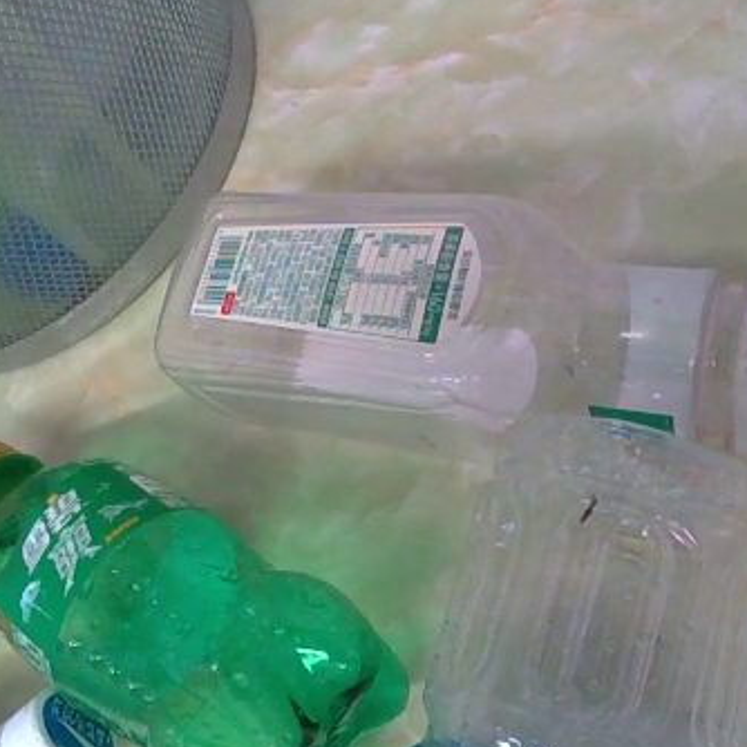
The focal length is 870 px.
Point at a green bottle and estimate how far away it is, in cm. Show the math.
Position in the image: (188, 649)
Opposite edges: (86, 699), (237, 541)
Size in the image = √((237 − 86)² + (699 − 541)²) = 219 px
True size ≈ 5.2 cm
Depth = focal length × true size / size in the image = 870 × 5.2 / 219 = 20.7 cm
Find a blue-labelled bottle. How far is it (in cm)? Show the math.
Position in the image: (580, 716)
Opposite edges: (433, 663), (735, 746)
Size in the image = √((735 − 433)² + (746 − 663)²) = 313 px
True size ≈ 5.9 cm
Depth = focal length × true size / size in the image = 870 × 5.9 / 313 = 16.4 cm
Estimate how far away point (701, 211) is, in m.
0.239
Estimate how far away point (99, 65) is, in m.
0.263
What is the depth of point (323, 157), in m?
0.304
